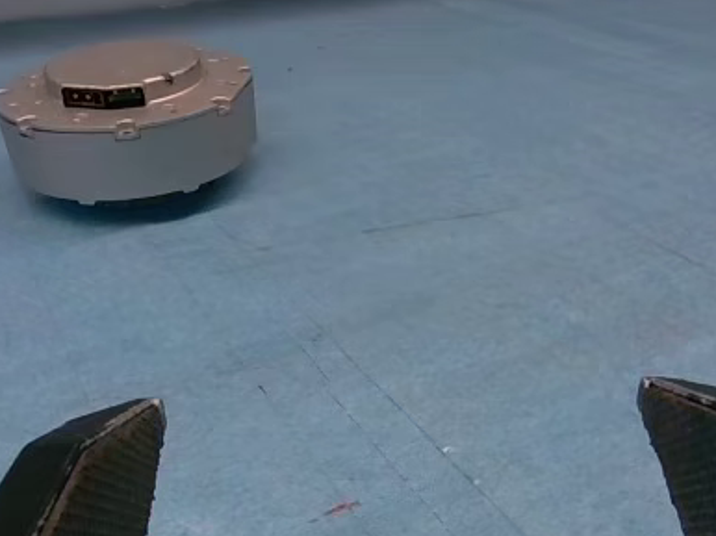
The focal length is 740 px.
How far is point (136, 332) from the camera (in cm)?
20.8
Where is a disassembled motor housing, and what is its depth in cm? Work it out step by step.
Location: (123, 119)
Endpoints: (3, 138), (253, 101)
Apparent size = sqrt((253 - 3)^2 + (138 - 101)^2) = 253 px
Actual size ≈ 9.0 cm
Distance = focal length * actual size / apparent size = 740 * 9.0 / 253 = 26.3 cm
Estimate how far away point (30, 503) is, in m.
0.072
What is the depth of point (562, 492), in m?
0.160
